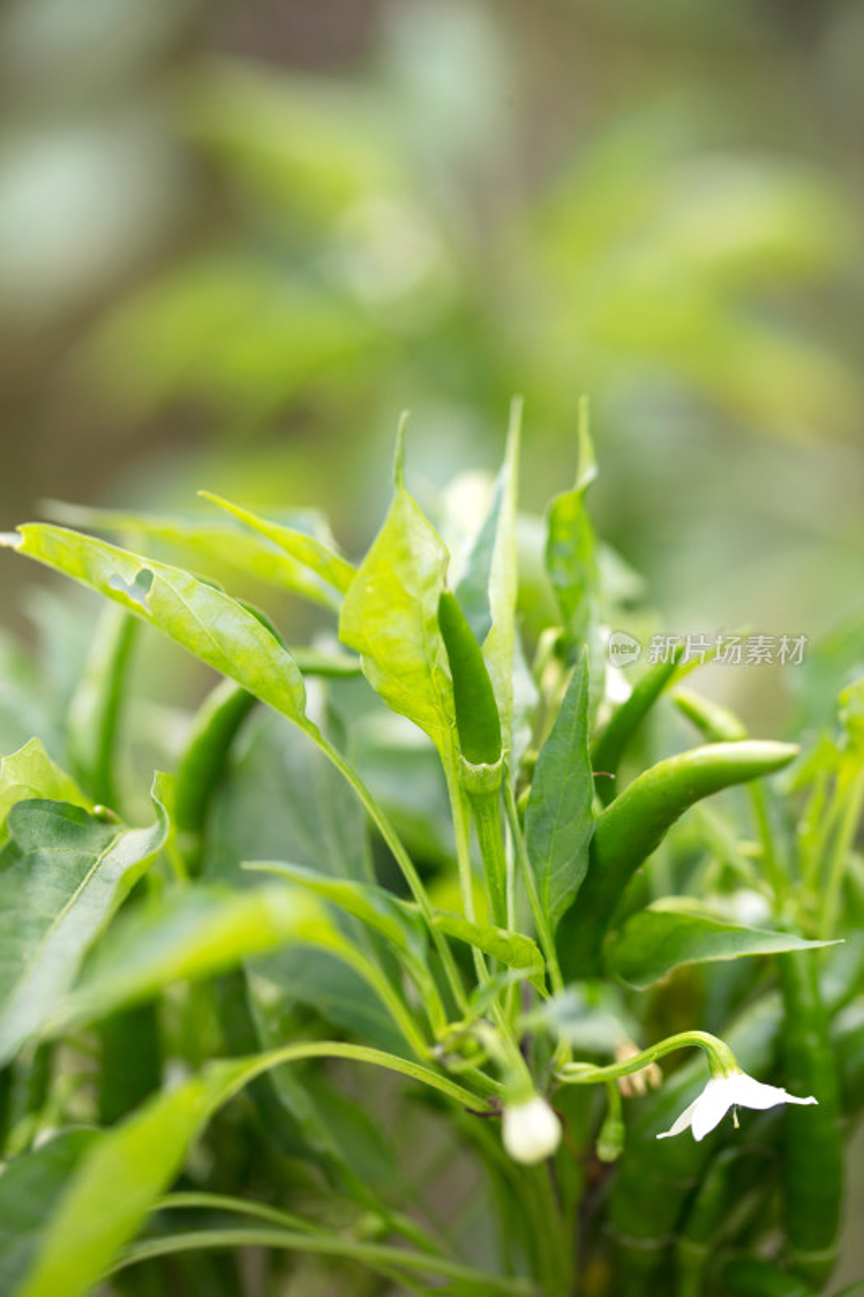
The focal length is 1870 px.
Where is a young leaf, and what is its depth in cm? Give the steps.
Position in the image: (498, 579)
Endpoints: (504, 744), (514, 401)
Apparent span = sqrt((514 - 504)^2 + (744 - 401)^2) = 343 px
Real span: about 4.7 cm
Distance from the camera = focal length * real span / apparent span = 1870 * 4.7 / 343 = 25.6 cm
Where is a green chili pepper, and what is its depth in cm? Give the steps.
Position in the image: (647, 834)
Endpoints: (558, 950), (748, 741)
Apparent span = sqrt((748 - 558)^2 + (950 - 741)^2) = 282 px
Real span: about 3.7 cm
Distance from the camera = focal length * real span / apparent span = 1870 * 3.7 / 282 = 24.5 cm
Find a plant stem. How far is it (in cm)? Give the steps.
Position in the image: (401, 861)
Endpoints: (316, 728), (466, 1010)
Apparent span = sqrt((466 - 316)^2 + (1010 - 728)^2) = 319 px
Real span: about 4.3 cm
Distance from the camera = focal length * real span / apparent span = 1870 * 4.3 / 319 = 25.2 cm
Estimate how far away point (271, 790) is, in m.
0.290
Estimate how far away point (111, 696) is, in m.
0.300
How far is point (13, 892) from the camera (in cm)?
23.9
